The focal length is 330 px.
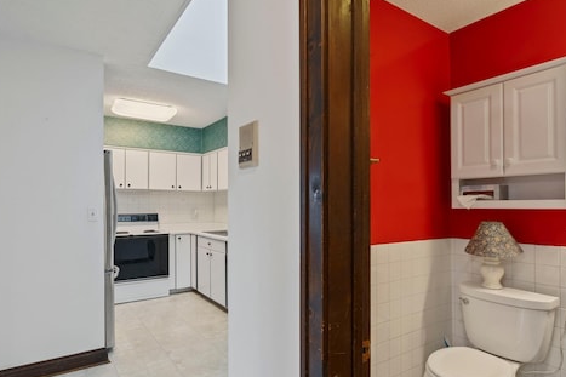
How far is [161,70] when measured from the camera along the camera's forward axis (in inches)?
120

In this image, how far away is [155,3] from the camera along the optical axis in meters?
2.10

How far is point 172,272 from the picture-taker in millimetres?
4383

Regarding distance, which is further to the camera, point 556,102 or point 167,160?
point 167,160

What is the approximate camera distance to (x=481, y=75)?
90.2 inches

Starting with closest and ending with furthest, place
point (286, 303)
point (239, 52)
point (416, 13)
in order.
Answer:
point (286, 303) < point (239, 52) < point (416, 13)

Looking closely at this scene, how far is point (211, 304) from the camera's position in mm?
3986

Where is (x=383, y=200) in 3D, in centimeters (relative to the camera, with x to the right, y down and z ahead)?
(60, 8, 198)

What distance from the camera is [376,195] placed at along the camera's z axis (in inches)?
76.8

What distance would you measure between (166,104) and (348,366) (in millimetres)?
3822

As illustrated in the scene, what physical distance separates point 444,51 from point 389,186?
115 cm

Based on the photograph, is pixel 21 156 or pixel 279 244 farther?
pixel 21 156

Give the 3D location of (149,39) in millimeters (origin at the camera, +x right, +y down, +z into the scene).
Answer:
(-1016, -1120, 2527)

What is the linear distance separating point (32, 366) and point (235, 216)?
2229mm

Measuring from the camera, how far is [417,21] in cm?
225

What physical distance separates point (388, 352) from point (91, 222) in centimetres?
241

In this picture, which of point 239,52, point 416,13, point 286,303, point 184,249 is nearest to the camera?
point 286,303

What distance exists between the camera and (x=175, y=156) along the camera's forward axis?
4752 mm

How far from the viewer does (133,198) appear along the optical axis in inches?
184

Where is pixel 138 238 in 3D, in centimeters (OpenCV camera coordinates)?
(-186, 65, 409)

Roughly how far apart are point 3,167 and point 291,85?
2.39 m

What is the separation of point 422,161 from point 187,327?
2.70m
